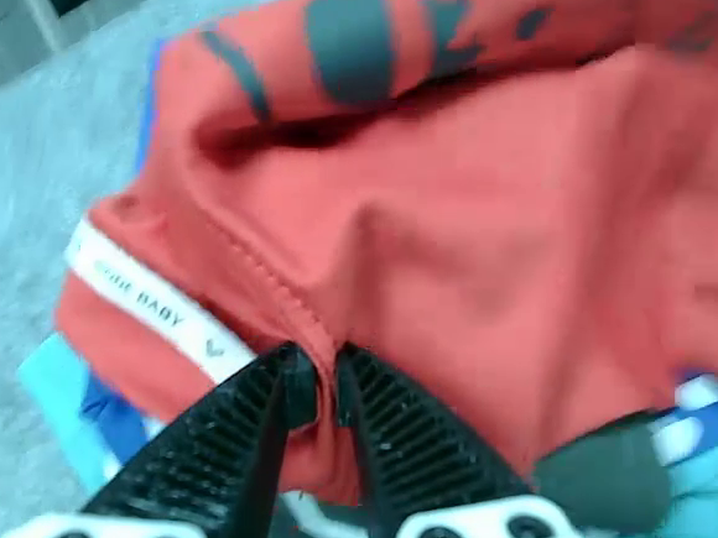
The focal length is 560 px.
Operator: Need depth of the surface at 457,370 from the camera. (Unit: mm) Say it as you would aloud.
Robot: One hundred forty-three millimetres.
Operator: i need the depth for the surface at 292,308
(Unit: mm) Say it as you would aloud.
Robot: One hundred thirty millimetres.
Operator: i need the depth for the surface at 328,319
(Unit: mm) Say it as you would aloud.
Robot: One hundred thirty-one millimetres.
